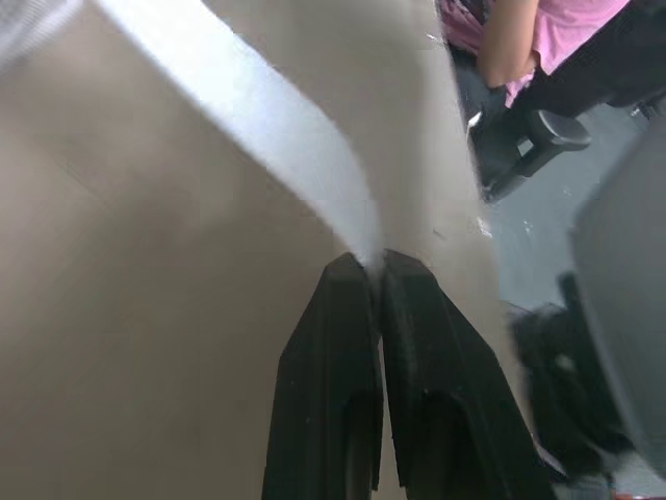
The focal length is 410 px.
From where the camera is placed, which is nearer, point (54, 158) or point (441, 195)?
point (54, 158)

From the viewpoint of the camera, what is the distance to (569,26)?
2.623 feet

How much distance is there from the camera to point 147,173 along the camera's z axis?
0.354 feet

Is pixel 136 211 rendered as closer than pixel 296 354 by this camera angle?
No

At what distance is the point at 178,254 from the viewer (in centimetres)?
9.9

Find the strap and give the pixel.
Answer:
(272, 136)

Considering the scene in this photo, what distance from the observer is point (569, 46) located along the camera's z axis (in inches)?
32.58

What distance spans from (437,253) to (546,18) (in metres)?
0.870

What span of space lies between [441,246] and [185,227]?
0.082 meters

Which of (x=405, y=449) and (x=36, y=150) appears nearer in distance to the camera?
(x=405, y=449)

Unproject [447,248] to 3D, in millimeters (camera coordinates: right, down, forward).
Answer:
(37, 0, 141)

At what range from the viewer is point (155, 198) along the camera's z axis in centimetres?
10.5

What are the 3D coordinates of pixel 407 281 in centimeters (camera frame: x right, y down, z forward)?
(1.3, 0.6, 7.8)

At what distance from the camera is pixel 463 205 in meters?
0.163

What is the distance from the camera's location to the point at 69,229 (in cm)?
9.2

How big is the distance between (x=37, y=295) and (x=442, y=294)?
0.081 m

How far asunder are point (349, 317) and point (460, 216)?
10.1 centimetres

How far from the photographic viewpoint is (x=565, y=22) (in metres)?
0.792
